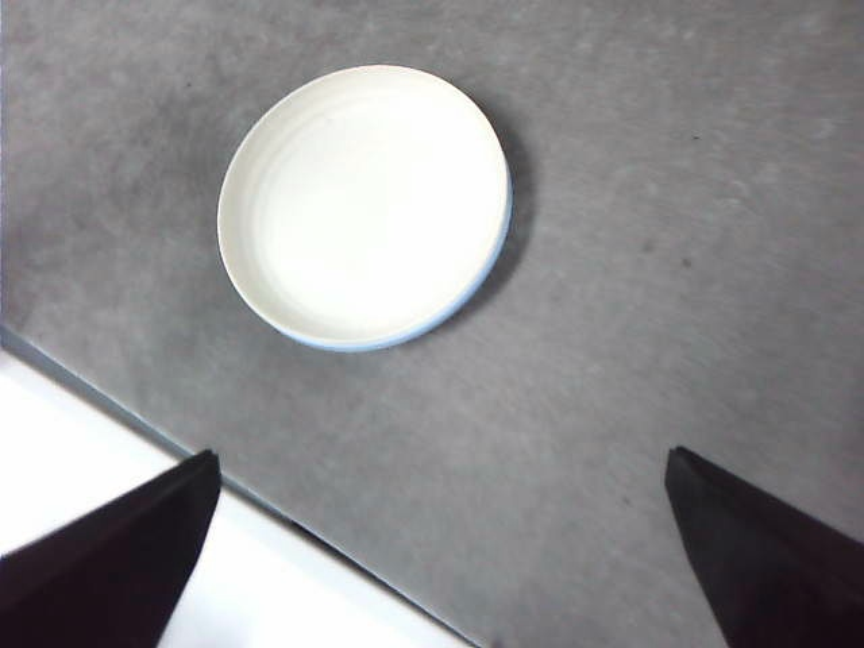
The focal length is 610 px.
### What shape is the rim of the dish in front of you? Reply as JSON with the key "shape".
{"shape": "round"}

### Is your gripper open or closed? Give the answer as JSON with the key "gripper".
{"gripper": "open"}

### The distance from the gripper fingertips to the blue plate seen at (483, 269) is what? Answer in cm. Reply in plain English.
It's 26.4cm.

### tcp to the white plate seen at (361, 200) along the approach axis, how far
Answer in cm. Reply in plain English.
33.1cm along the approach axis.

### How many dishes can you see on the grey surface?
There is one dish on the grey surface.

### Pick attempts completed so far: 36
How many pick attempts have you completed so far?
36 pick attempts

